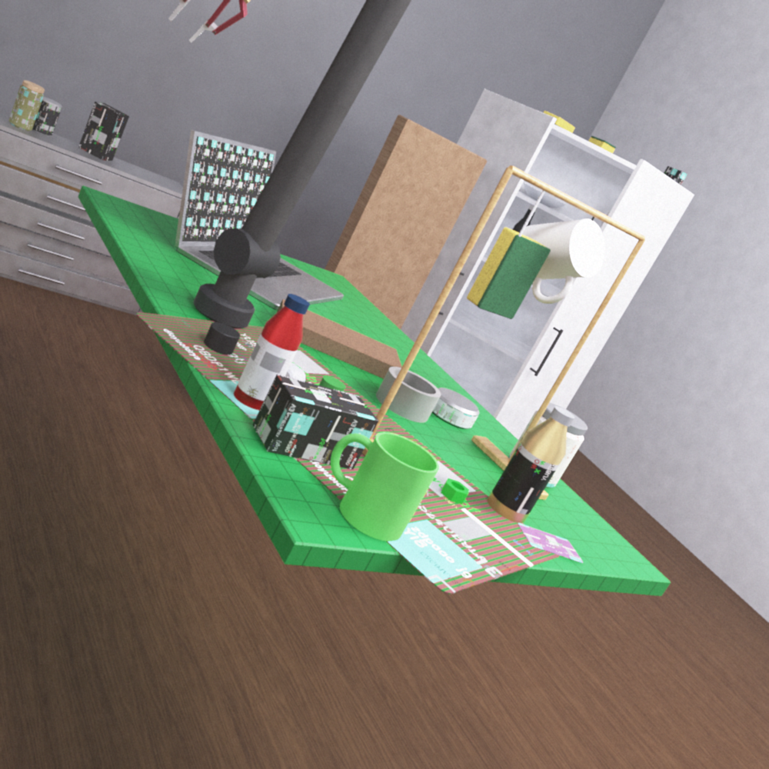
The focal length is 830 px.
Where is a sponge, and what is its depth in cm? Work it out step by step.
Position in the image: (507, 274)
Edge pixels: (488, 311), (527, 238)
Size in pixels = √((527 − 488)² + (311 − 238)²) = 83 px
Actual size ≈ 10.7 cm
Distance from the camera = focal length × actual size / size in pixels = 830 × 10.7 / 83 = 107.0 cm
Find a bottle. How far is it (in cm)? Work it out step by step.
Position in the image: (531, 467)
Edge pixels: (502, 516), (565, 410)
Size in pixels = √((565 − 502)² + (516 − 410)²) = 123 px
Actual size ≈ 16.7 cm
Distance from the camera = focal length × actual size / size in pixels = 830 × 16.7 / 123 = 112.7 cm
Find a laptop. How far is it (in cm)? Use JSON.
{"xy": [226, 204], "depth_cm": 167.9}
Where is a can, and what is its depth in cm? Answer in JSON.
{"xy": [455, 409], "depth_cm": 137.6}
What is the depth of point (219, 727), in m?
1.480
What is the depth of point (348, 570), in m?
2.166
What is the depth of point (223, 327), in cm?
119.4
